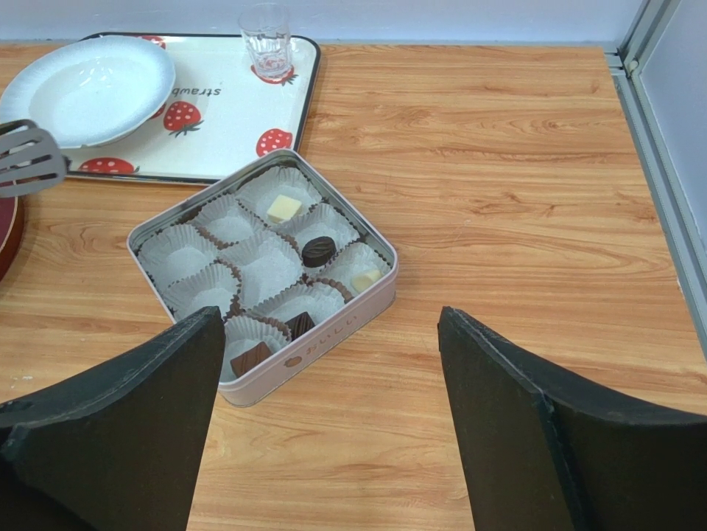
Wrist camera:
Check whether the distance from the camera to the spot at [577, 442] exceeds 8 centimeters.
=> Nope.
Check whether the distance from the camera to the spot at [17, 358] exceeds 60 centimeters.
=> Nope.
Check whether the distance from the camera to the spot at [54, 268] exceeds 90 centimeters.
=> Nope.
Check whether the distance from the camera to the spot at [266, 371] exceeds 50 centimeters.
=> Nope.
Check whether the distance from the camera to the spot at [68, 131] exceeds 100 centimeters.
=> Nope.
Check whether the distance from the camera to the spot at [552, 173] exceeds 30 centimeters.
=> Yep.
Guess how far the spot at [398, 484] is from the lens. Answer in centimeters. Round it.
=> 36
